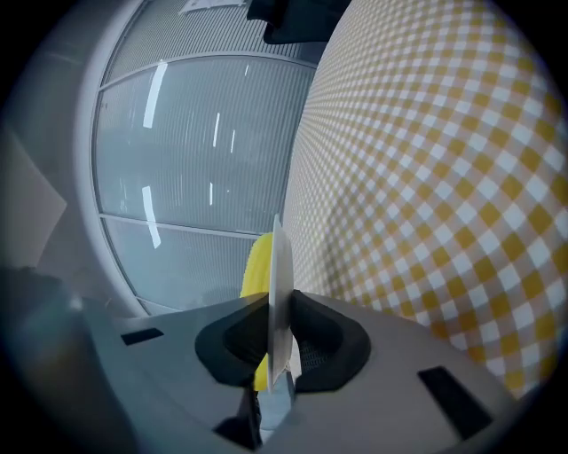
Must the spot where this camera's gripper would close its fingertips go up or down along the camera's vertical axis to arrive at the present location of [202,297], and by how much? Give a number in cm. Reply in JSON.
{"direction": "down", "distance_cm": 61.7}

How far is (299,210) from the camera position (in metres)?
0.391

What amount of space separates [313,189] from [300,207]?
98 millimetres

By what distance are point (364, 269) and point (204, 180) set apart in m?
0.830

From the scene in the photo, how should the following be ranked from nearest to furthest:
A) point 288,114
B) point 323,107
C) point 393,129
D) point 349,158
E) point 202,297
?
point 393,129, point 349,158, point 323,107, point 288,114, point 202,297

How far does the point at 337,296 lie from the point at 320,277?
0.055 metres

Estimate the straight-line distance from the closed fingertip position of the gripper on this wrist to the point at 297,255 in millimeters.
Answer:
256

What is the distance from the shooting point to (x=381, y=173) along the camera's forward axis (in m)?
0.113

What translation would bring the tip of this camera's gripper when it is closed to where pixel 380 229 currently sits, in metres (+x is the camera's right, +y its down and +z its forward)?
(0.097, -0.051, 0.006)

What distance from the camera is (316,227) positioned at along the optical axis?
10.26 inches

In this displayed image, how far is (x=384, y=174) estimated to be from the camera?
10.9 centimetres

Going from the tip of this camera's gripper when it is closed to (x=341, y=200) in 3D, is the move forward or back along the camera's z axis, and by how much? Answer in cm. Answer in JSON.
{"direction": "forward", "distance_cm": 7.8}

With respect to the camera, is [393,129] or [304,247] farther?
[304,247]

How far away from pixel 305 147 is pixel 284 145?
0.329 metres

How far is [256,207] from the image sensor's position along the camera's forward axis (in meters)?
0.785

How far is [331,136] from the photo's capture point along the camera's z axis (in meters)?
0.222

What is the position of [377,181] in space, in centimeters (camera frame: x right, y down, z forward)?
(9.5, -4.7, 11.8)

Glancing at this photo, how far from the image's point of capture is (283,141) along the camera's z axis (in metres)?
0.646

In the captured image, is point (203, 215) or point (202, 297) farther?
point (202, 297)

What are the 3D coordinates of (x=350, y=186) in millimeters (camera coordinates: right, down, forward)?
(87, -53, 165)

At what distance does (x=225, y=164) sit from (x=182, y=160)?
0.874 ft

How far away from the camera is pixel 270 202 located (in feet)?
2.570

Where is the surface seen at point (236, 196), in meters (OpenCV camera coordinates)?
(-0.280, -0.175, 0.742)

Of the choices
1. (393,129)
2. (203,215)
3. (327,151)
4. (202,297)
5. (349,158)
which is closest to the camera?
(393,129)

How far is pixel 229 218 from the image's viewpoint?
79.2 cm

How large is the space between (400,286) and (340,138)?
0.732 ft

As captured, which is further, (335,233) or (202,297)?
(202,297)
